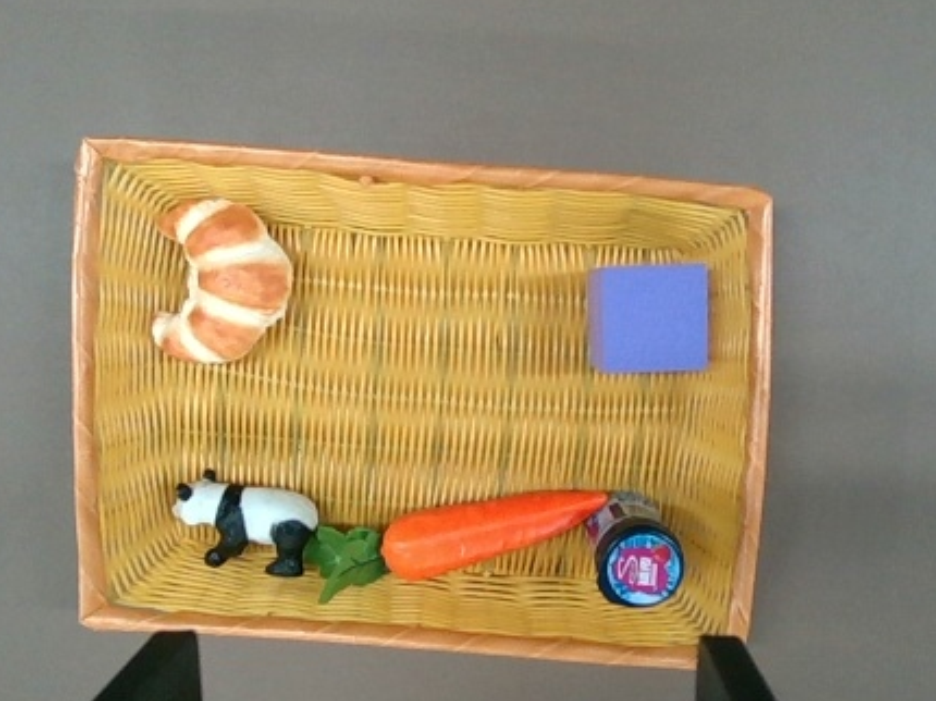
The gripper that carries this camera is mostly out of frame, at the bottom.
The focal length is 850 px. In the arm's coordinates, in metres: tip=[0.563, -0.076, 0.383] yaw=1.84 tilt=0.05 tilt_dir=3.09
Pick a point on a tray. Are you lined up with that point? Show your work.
Tray: pixel (423, 377)
Going straight down, the gripper lands at: (478, 437)
Offset right in the picture ≈ -0.034 m
Offset up in the picture ≈ 0.039 m
Picture right, in the arm's axes = (cos(yaw), sin(yaw)) = (cos(1.84), sin(1.84)) = (-0.266, 0.964)
Picture up, in the arm's axes = (-sin(yaw), cos(yaw)) = (-0.964, -0.266)
Move = offset right · picture right + offset up · picture up = -0.034 · (-0.266, 0.964) + 0.039 · (-0.964, -0.266) = (-0.029, -0.043) m
New position = tip + move = (0.563, -0.076) + (-0.029, -0.043) = (0.534, -0.119) m
Length of the move = √((-0.029)² + (-0.043)²) = 0.052 m
Lined up (within 0.02 m)? 0.052 ≥ 0.02, so no
